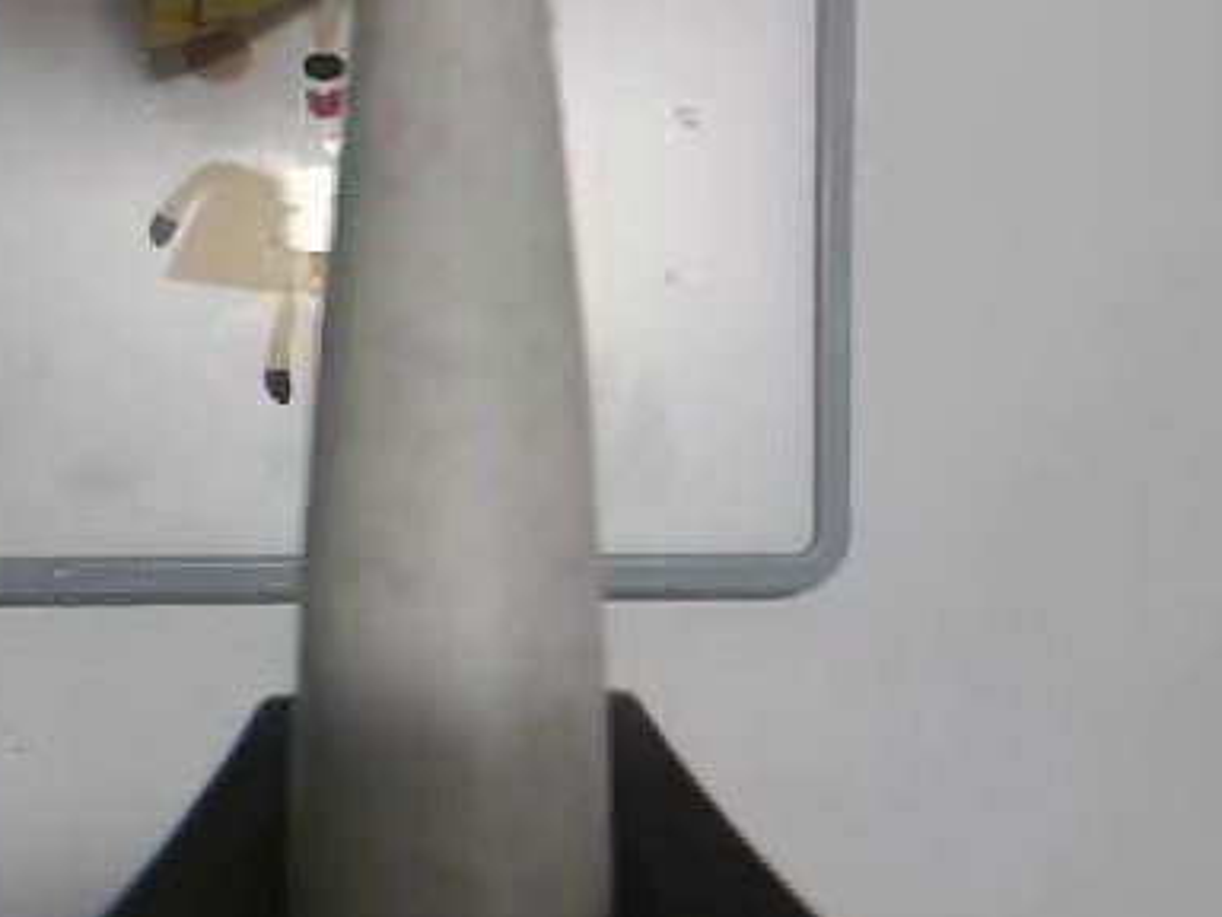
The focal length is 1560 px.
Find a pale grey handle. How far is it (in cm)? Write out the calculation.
Location: (450, 797)
Opposite edges: (310, 557), (596, 557)
Size in the image = 596 - 310 = 286 px
Physical size ≈ 1.7 cm
Depth = focal length · physical size / size in the image = 1560 · 1.7 / 286 = 9.3 cm
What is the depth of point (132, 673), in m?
0.31
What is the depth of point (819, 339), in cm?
31.7
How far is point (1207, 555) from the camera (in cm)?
32.5
